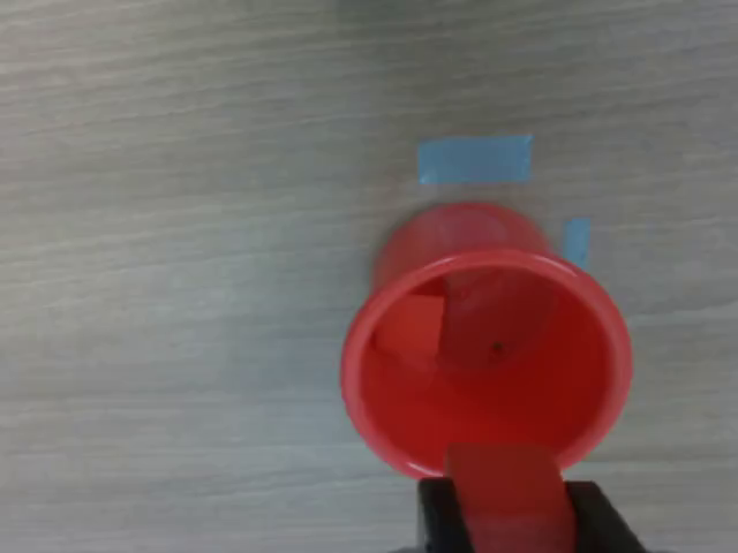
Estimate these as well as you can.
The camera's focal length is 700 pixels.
Query: Quick one: the point at <637, 112> or the point at <74, 494>, which is farther out from the camera?
Result: the point at <74, 494>
Query: At what distance from the camera does the point at <714, 68> appear in cm? A rough figure will do. Say it as you would aloud.
Result: twenty-six centimetres
Query: At what distance from the camera does the point at <112, 437> appear in cm? A rough figure will do. Say it as you would aloud.
Result: thirty-four centimetres
Query: Along the viewing direction, how far away is the point at <268, 31> in cm? A rough figure will do. Say it as you would aloud.
Result: twenty-six centimetres
